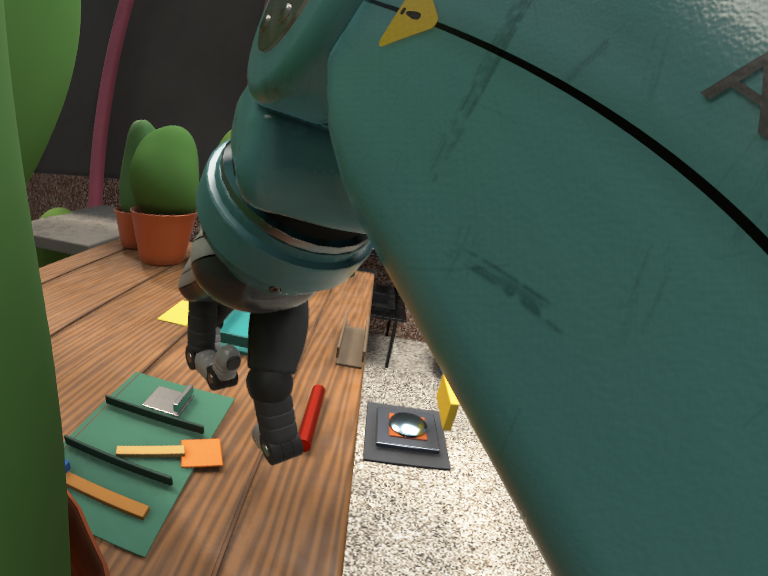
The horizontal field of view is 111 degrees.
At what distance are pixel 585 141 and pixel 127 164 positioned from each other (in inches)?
53.18

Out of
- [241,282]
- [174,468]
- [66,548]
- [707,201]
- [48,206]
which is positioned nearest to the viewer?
[707,201]

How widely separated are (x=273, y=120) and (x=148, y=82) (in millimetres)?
3437

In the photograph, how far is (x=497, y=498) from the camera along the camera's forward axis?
60.22 inches

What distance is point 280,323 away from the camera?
0.172m

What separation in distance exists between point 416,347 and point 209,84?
2558 mm

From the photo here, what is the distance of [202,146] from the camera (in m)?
2.656

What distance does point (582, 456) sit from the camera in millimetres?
22

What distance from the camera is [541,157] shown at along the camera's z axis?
26 mm

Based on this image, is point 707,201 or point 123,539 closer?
point 707,201

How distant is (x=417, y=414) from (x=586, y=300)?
596mm

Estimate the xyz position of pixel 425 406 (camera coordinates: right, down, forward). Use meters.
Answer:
(0.237, 0.677, 2.183)

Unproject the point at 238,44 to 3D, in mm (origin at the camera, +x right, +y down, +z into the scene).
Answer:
(-1086, -1817, 2424)

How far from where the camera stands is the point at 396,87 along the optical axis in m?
0.042

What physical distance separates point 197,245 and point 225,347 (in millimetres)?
92

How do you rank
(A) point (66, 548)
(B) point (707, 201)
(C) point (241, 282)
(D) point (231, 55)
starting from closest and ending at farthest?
1. (B) point (707, 201)
2. (A) point (66, 548)
3. (C) point (241, 282)
4. (D) point (231, 55)

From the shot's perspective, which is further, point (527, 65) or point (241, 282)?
point (241, 282)

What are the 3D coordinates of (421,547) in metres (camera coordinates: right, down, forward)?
(0.138, 0.954, 1.233)

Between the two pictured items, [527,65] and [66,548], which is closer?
[527,65]

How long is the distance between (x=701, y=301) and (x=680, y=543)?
1.4 cm

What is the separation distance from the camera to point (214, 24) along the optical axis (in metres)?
2.363

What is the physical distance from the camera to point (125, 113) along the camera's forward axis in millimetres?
2549

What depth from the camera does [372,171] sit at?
0.144 feet
